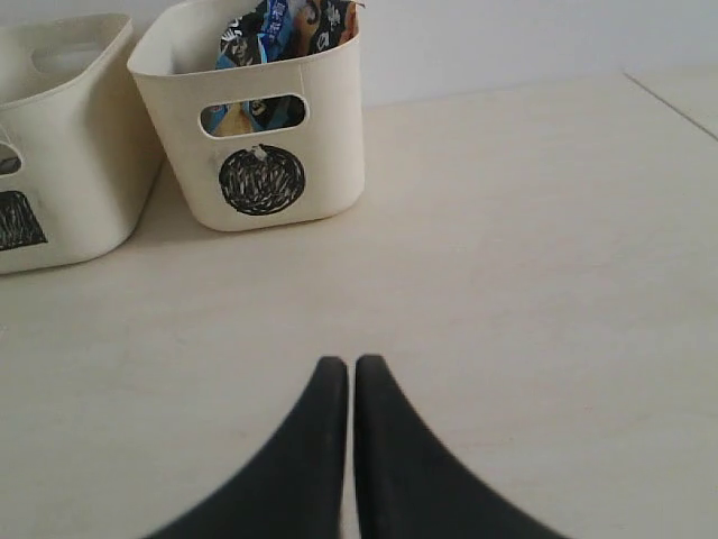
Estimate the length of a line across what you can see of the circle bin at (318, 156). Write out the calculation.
Physical size: about 15.9 cm
Opposite edges: (152, 118), (360, 109)
Size in the image = sqrt((360 - 152)^2 + (118 - 109)^2) = 208 px
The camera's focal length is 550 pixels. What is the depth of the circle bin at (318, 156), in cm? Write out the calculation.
Depth = focal length * physical size / size in the image = 550 * 15.9 / 208 = 42.0 cm
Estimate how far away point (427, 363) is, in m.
0.342
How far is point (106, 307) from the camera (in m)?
0.423
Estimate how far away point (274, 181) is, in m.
0.445
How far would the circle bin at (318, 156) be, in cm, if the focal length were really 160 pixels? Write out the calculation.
Depth = focal length * physical size / size in the image = 160 * 15.9 / 208 = 12.2 cm
